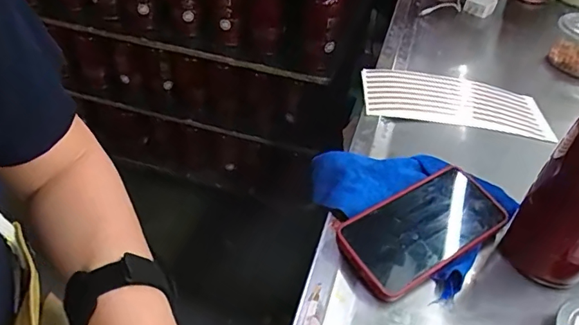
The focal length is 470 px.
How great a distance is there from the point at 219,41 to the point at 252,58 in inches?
3.38

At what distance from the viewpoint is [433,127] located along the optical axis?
2.027ft

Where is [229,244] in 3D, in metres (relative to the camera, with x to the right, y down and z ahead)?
(-0.163, 0.225, 1.281)

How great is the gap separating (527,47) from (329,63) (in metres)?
0.38

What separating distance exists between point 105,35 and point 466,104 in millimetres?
854

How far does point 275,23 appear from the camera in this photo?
0.99 metres

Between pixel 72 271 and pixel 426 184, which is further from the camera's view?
pixel 426 184

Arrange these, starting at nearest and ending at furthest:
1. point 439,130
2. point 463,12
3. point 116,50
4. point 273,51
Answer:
1. point 439,130
2. point 463,12
3. point 273,51
4. point 116,50

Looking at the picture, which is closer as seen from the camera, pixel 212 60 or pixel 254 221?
pixel 212 60

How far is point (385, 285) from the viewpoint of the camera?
0.40 m

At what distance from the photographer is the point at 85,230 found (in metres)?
0.33

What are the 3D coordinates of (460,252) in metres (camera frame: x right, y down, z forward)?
(0.160, 0.085, 0.437)

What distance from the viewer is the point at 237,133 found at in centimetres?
118.6

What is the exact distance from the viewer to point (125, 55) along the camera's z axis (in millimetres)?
1186

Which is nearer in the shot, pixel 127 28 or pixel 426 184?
pixel 426 184

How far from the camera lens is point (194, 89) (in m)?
1.18

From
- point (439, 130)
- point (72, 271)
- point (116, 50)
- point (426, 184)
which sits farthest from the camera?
point (116, 50)

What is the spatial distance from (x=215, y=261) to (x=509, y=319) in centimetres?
95.4

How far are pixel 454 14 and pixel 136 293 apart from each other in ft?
2.67

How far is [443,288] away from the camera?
0.42 m

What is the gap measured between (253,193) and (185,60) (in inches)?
15.91

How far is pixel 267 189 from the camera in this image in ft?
4.24

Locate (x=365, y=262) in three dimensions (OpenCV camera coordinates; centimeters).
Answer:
(6.6, 8.8, 41.0)
